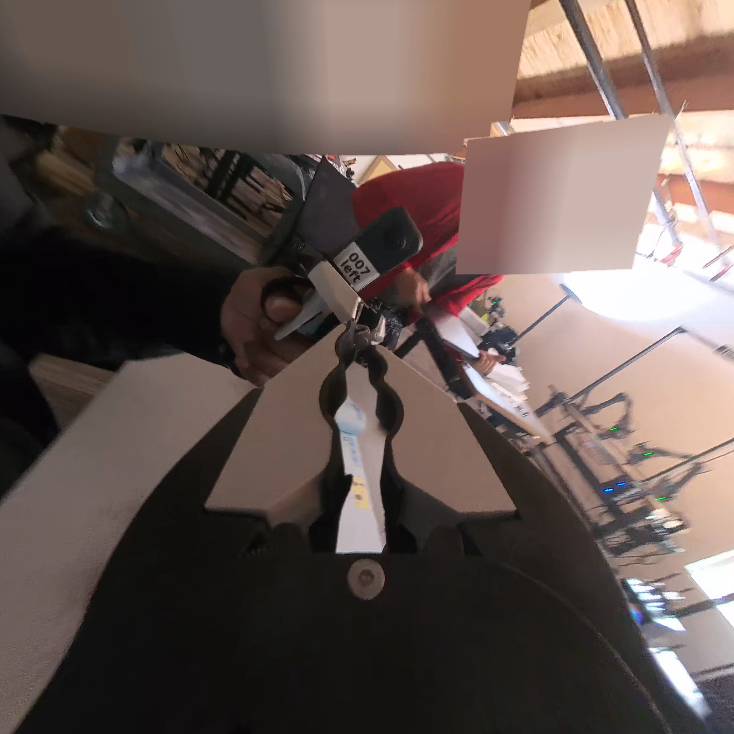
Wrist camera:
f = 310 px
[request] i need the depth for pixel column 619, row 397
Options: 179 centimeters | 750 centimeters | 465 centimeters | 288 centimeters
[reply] 288 centimeters
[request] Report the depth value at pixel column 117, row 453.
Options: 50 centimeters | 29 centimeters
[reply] 29 centimeters
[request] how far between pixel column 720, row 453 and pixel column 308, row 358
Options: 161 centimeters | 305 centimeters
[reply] 305 centimeters
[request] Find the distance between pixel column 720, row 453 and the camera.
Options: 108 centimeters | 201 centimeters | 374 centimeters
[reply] 201 centimeters
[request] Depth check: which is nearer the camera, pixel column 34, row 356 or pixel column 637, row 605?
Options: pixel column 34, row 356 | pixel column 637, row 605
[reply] pixel column 34, row 356
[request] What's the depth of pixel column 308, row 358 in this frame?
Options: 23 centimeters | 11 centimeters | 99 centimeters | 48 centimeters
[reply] 11 centimeters
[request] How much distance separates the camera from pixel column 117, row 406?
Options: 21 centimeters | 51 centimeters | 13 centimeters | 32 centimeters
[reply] 32 centimeters
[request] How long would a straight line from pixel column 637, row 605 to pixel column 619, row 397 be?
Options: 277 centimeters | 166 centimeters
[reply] 166 centimeters
